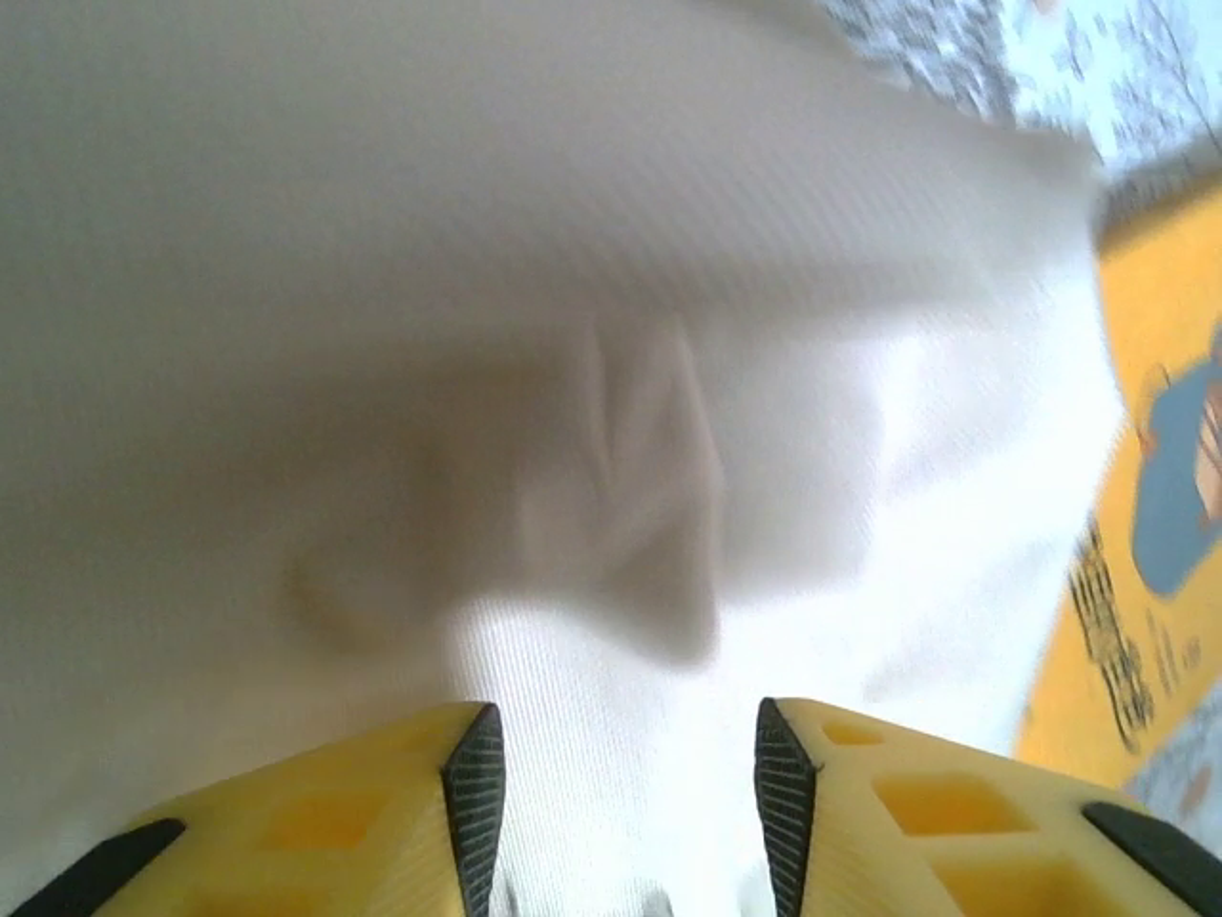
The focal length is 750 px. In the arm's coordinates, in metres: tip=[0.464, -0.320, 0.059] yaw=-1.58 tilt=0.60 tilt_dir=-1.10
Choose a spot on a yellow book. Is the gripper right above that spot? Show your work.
Yellow book: at (1135, 654)
Going straight down, the gripper lands at: (547, 657)
Error right in the picture ≈ 0.170 m
Error up in the picture ≈ -0.040 m
Picture right, in the arm's axes = (cos(yaw), sin(yaw)) = (cos(-1.58), sin(-1.58)) = (-0.009, -1.000)
Picture up, in the arm's axes = (-sin(yaw), cos(yaw)) = (1.000, -0.009)
Move = error right · picture right + error up · picture up = 0.170 · (-0.009, -1.000) + (-0.040) · (1.000, -0.009) = (-0.042, -0.170) m
New position = tip + move = (0.464, -0.320) + (-0.042, -0.170) = (0.422, -0.490) m
Length of the move = √((-0.042)² + (-0.170)²) = 0.175 m
Lined up (within 0.02 m)? 0.175 ≥ 0.02, so no
